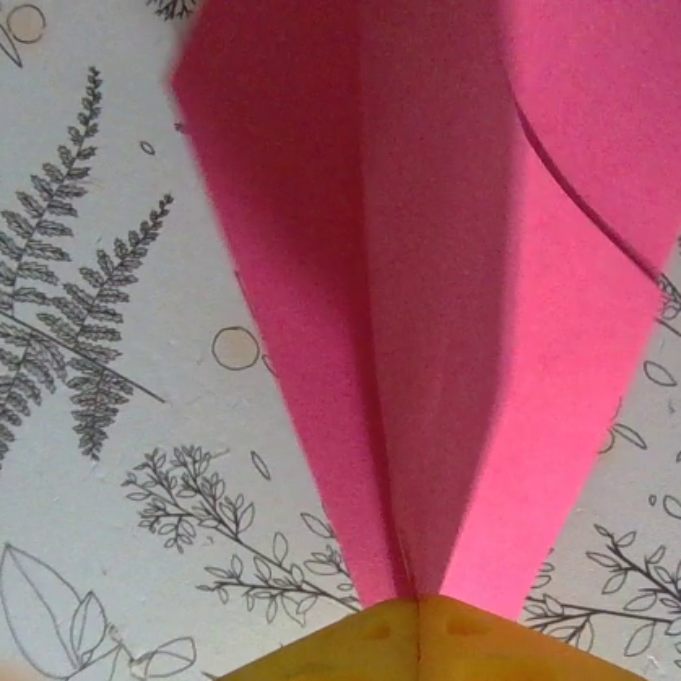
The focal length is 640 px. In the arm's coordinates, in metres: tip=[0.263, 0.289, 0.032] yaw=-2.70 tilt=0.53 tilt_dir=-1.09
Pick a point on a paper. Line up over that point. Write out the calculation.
Paper: at (413, 228)
Going straight down, the gripper lands at: (419, 600)
Offset right in the image ≈ 0.000 m
Offset up in the image ≈ 0.064 m
Image right, in the arm's axes = (cos(yaw), sin(yaw)) = (cos(-2.70), sin(-2.70)) = (-0.904, -0.427)
Image up, in the arm's axes = (-sin(yaw), cos(yaw)) = (0.427, -0.904)
Move = offset right · image right + offset up · image up = 0.000 · (-0.904, -0.427) + 0.064 · (0.427, -0.904) = (0.027, -0.058) m
Goal = tip + move = (0.263, 0.289) + (0.027, -0.058) = (0.290, 0.231) m
Distance to move = √(0.027² + (-0.058)²) = 0.064 m
Lined up to begin with (within 0.02 m)? 0.064 ≥ 0.02, so no
